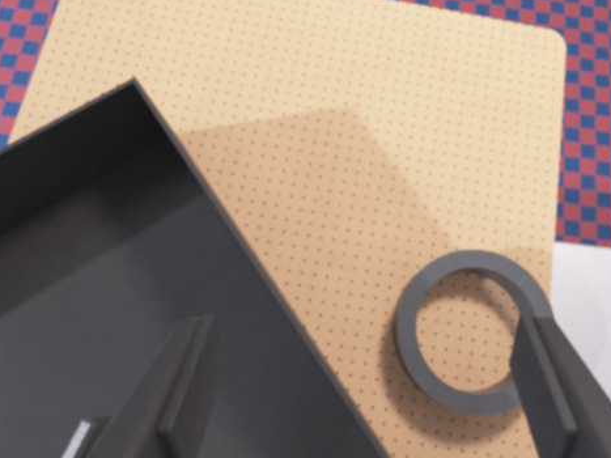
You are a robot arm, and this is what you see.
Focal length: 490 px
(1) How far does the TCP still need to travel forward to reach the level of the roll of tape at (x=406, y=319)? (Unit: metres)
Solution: Approx. 0.147m
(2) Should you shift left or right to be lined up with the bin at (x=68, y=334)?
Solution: Left
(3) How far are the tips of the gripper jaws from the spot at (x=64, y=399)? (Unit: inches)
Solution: Approx. 10.8in
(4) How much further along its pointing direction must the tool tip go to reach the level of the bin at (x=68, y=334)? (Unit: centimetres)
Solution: Approx. 14.4cm
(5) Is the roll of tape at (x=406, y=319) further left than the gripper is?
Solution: No
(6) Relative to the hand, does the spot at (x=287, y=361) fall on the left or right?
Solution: Left
